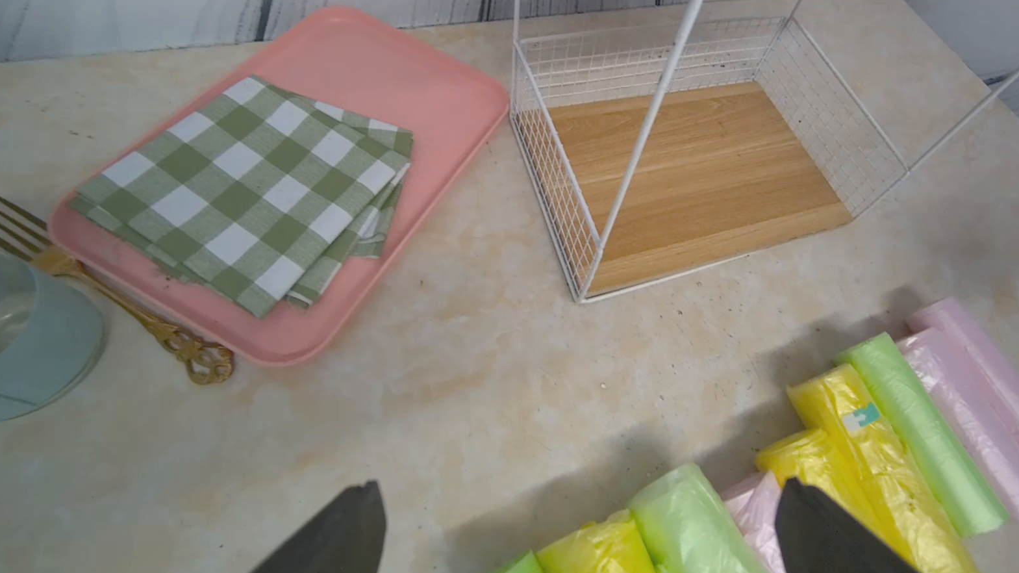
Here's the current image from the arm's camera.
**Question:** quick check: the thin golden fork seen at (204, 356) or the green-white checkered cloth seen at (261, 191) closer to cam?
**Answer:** thin golden fork

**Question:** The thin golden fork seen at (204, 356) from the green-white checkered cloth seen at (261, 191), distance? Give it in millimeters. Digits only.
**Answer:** 115

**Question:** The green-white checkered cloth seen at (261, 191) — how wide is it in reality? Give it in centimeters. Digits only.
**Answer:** 18.9

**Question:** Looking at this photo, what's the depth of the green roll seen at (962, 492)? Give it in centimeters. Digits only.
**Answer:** 28.5

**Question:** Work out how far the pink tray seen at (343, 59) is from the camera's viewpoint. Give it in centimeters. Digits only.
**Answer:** 41.8

